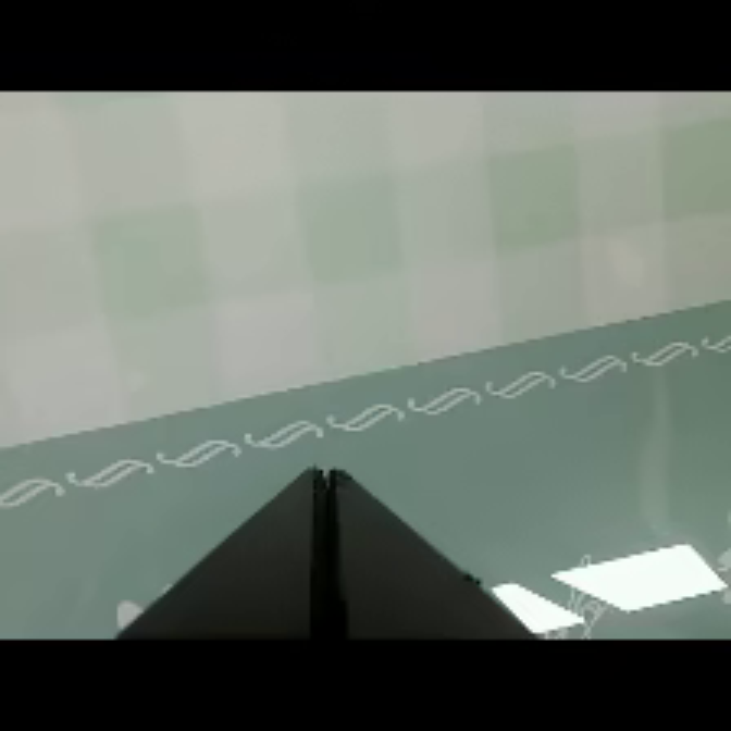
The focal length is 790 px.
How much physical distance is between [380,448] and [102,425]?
11.4 cm

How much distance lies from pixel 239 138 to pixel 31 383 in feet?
0.404

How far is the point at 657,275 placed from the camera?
352 millimetres

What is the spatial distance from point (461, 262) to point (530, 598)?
160mm

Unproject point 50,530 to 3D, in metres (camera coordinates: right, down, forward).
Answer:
(-0.115, 0.060, 0.310)

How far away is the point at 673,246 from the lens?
0.351 metres

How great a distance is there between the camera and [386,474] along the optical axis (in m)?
0.339

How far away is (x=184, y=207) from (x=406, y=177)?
90 mm

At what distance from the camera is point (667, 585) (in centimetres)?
38.2

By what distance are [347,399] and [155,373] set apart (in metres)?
0.079

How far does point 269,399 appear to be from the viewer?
0.321 m

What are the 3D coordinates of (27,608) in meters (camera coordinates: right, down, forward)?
(-0.125, 0.092, 0.313)

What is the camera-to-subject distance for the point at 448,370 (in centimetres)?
33.7

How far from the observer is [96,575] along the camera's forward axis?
12.49 inches

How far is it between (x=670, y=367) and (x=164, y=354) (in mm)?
228

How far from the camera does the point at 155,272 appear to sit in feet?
0.992

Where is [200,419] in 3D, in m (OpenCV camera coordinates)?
(-0.056, 0.017, 0.316)

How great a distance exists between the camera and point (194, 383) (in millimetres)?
313
